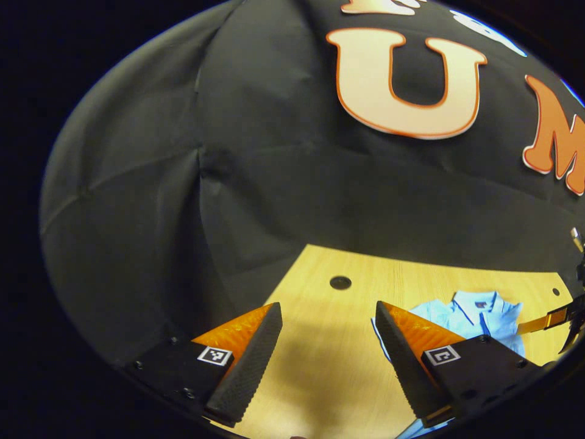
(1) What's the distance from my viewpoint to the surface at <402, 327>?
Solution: 8.8 cm
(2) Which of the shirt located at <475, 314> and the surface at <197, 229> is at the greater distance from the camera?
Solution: the surface at <197, 229>
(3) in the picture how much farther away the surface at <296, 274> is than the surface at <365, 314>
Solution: 15.0 cm
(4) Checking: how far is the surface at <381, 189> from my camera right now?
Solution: 40.8 cm
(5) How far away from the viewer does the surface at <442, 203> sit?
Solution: 35.1 cm
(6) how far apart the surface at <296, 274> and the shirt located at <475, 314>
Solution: 48.1 cm
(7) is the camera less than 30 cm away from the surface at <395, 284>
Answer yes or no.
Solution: no
